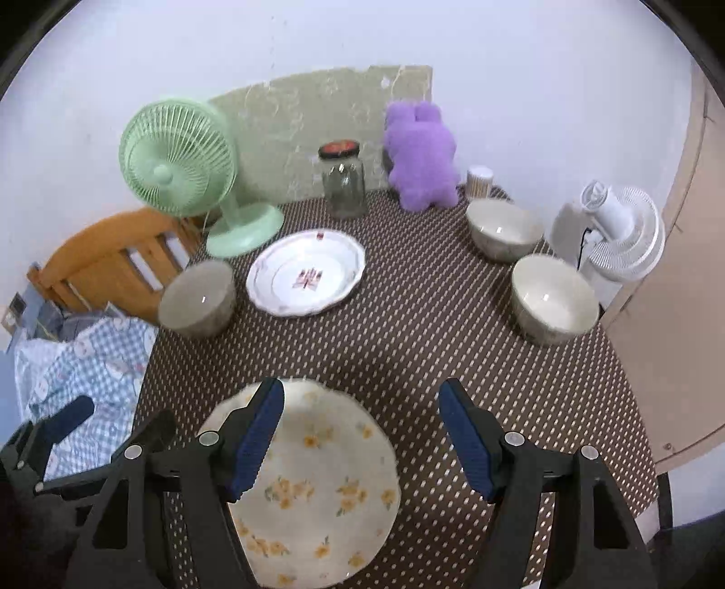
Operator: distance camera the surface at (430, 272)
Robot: ~401 millimetres
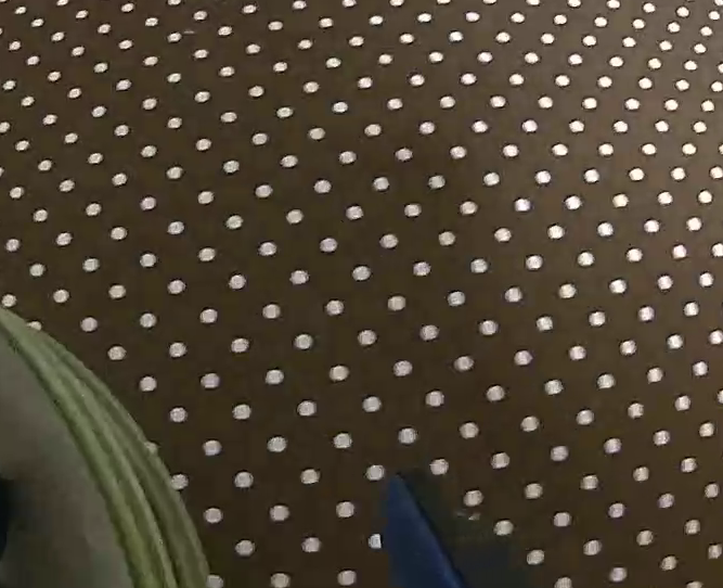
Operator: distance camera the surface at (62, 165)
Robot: ~181 millimetres
